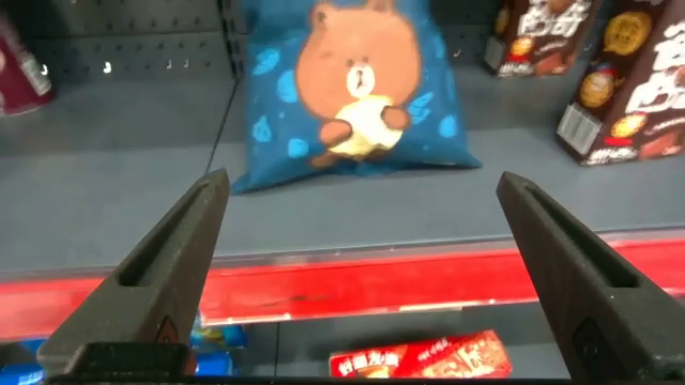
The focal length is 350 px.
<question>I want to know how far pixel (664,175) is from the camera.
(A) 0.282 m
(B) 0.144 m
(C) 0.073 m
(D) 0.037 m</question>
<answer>(A)</answer>
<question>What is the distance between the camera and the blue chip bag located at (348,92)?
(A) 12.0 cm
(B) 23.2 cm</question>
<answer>(B)</answer>
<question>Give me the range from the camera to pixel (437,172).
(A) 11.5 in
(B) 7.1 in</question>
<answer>(A)</answer>
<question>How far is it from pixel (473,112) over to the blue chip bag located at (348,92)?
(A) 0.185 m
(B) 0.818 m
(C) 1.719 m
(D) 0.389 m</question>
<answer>(A)</answer>
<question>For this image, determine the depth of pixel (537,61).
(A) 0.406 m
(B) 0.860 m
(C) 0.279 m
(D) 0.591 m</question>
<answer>(A)</answer>
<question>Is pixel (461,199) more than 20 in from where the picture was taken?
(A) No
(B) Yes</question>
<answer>(A)</answer>
